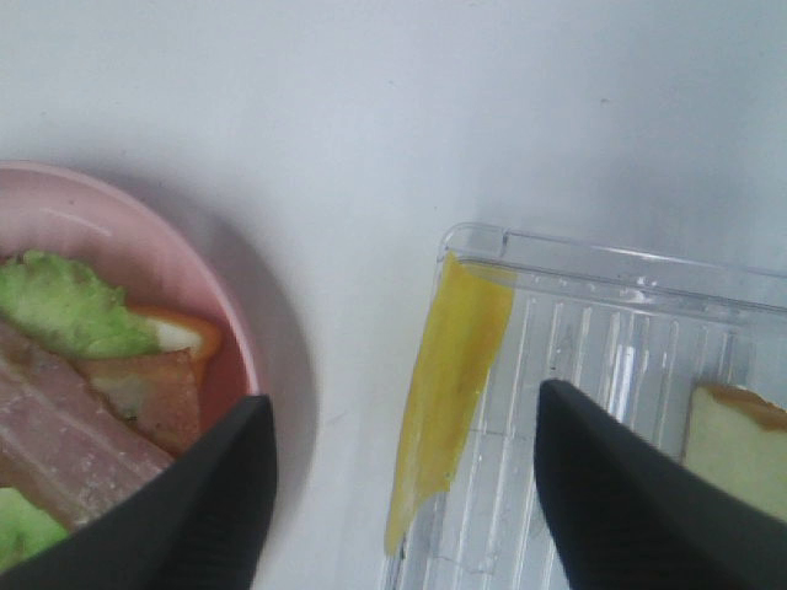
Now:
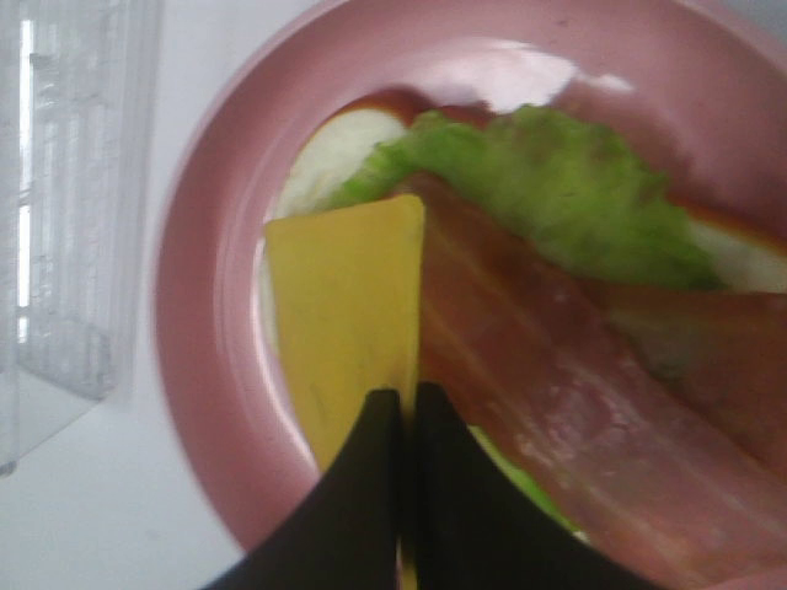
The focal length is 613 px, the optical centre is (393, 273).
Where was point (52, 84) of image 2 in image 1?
out of view
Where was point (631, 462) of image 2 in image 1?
[111, 483]
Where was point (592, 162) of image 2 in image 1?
[76, 284]
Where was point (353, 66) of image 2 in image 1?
out of view
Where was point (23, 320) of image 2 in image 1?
out of view
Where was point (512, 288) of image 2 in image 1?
[27, 373]
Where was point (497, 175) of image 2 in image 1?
[17, 297]
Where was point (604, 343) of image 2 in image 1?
[86, 401]
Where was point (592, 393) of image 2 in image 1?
[84, 439]
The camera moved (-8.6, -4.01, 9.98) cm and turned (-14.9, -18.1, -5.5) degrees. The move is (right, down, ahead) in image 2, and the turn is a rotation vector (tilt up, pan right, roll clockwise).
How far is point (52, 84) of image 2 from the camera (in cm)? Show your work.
Same point in image 1: out of view, so can't triangulate
Estimated depth ≈ 24.6 cm
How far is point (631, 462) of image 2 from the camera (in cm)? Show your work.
Same point in image 1: (111, 483)
Lens distortion: small
Corrected for the turn = (111, 483) rotated by (14.9, 18.1, 5.5) degrees = (321, 289)
Parallax in x = 321 − 631 = -310 px
Pixels from centre = 321 − 393 = -72 px
Depth = (focal length × move right − pixels from centre × move ahead) ÷ parallax = (613 × (-8.6) − (-72) × 9.98) ÷ (-310) = (-5271.8 − (-718.56)) ÷ (-310) = -4553.24 ÷ (-310) = 14.7 cm
